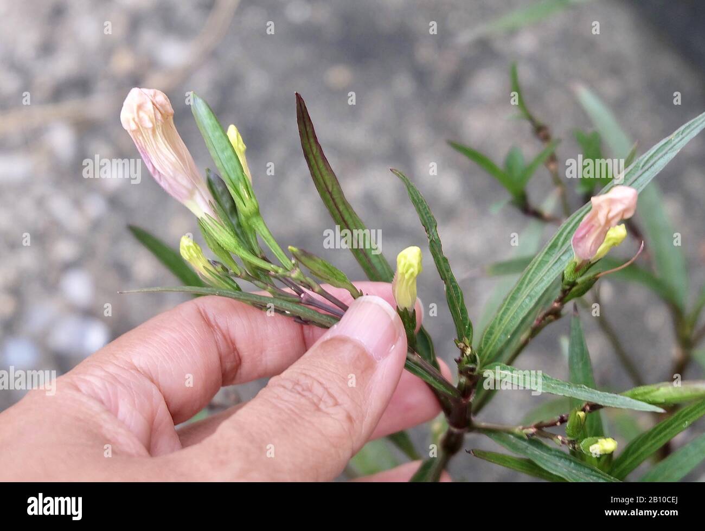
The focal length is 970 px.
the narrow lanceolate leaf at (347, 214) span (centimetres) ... 6.8
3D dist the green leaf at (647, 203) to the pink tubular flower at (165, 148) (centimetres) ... 15.9
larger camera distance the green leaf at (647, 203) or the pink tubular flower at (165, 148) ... green leaf
